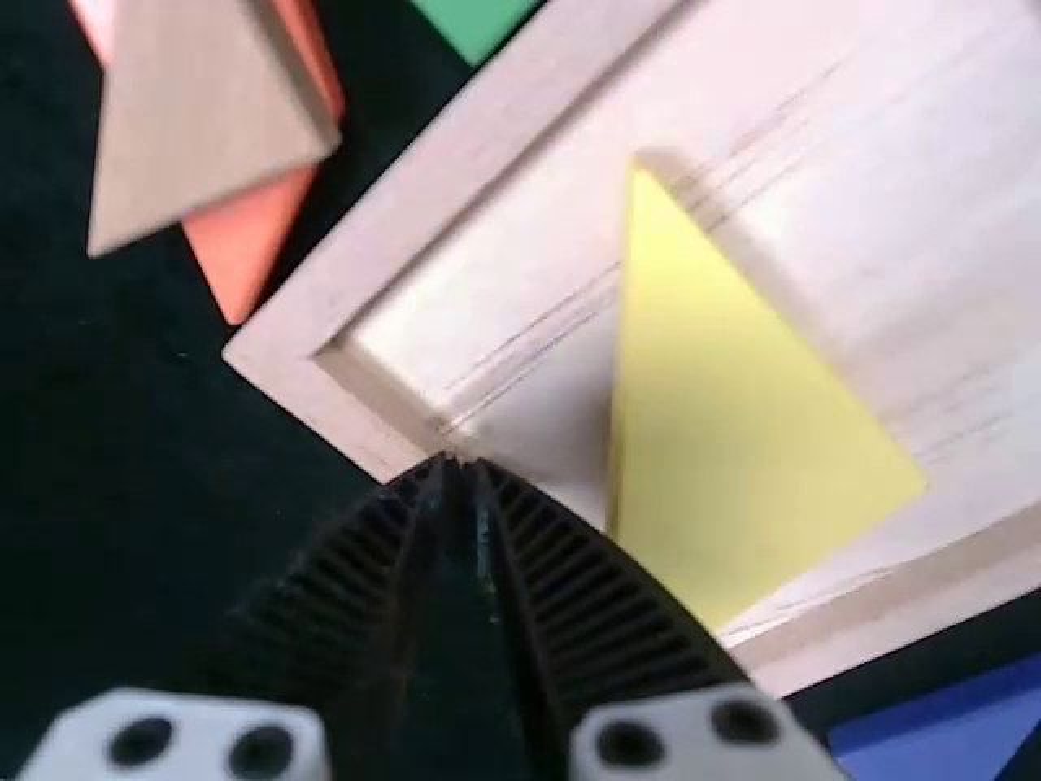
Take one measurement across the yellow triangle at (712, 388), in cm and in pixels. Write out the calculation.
True span ~ 3.9 cm
Opposite edges: (610, 482), (787, 321)
Span in pixels = sqrt((787 - 610)**2 + (482 - 321)**2) = 239 px
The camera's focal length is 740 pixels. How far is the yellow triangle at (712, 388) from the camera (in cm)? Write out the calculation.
Distance = focal length * true span / span in pixels = 740 * 3.9 / 239 = 12.1 cm
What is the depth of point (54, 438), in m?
0.128
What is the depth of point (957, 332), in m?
0.110
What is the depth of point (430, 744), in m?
0.178
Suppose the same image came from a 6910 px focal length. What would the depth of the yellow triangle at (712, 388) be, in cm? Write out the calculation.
Distance = focal length * true span / span in pixels = 6910 * 3.9 / 239 = 112.8 cm
